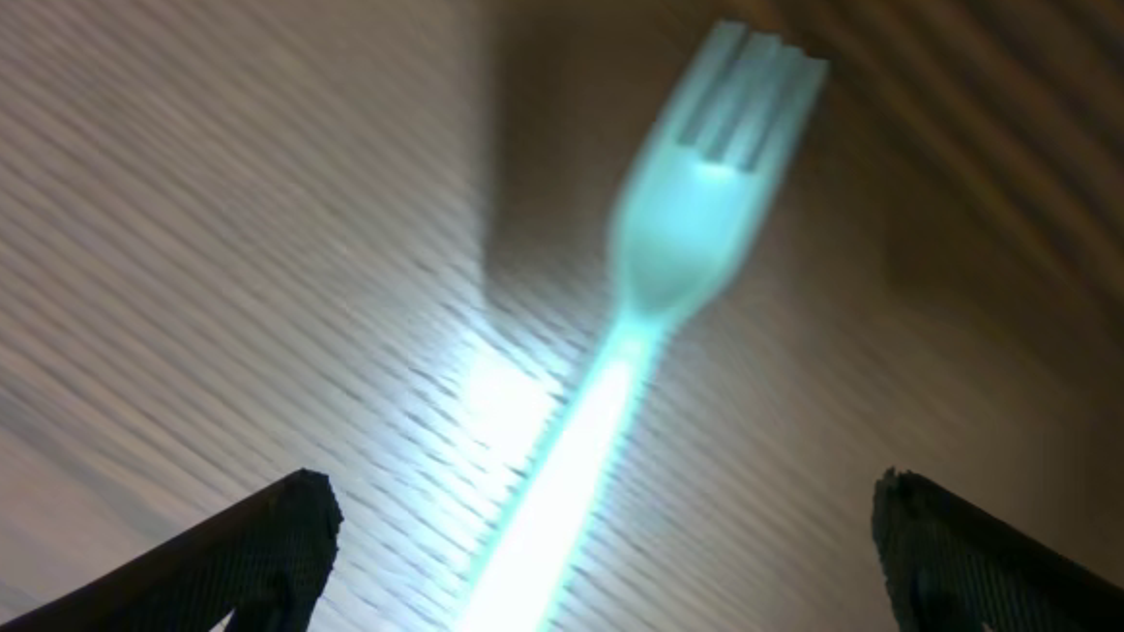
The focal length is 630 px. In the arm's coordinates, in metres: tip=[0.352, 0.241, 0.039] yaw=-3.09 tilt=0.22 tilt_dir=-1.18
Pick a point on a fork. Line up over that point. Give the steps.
Fork: pixel (712, 161)
Spot straight below the gripper: (611, 384)
Error right in the image ≈ 0.021 m
Error up in the image ≈ 0.049 m
Image right, in the arm's axes = (cos(yaw), sin(yaw)) = (cos(-3.09), sin(-3.09)) = (-0.999, -0.052)
Image up, in the arm's axes = (-sin(yaw), cos(yaw)) = (0.052, -0.999)
Move = error right × image right + error up × image up = 0.021 × (-0.999, -0.052) + 0.049 × (0.052, -0.999) = (-0.018, -0.050) m
Target = tip + move = (0.352, 0.241) + (-0.018, -0.050) = (0.334, 0.191) m
Length of the move = √((-0.018)² + (-0.050)²) = 0.053 m
Lined up to begin with (within 0.02 m)? 0.053 ≥ 0.02, so no
